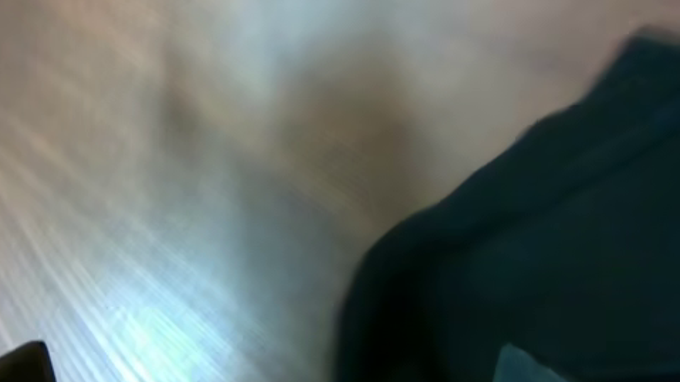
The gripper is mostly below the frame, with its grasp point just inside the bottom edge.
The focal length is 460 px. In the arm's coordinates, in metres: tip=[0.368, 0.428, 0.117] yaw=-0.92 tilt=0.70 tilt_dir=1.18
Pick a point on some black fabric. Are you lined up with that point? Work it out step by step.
Black fabric: pixel (569, 262)
Going straight down, the gripper lands at: (390, 318)
Gap right in the picture ≈ 0.070 m
Gap up in the picture ≈ 0.024 m
Picture right, in the arm's axes = (cos(yaw), sin(yaw)) = (cos(-0.92), sin(-0.92)) = (0.606, -0.796)
Picture up, in the arm's axes = (-sin(yaw), cos(yaw)) = (0.796, 0.606)
Move = gap right · picture right + gap up · picture up = 0.070 · (0.606, -0.796) + 0.024 · (0.796, 0.606) = (0.062, -0.041) m
New position = tip + move = (0.368, 0.428) + (0.062, -0.041) = (0.430, 0.387) m
Distance to move = √(0.062² + (-0.041)²) = 0.074 m
Lined up (within 0.02 m)? 0.074 ≥ 0.02, so no
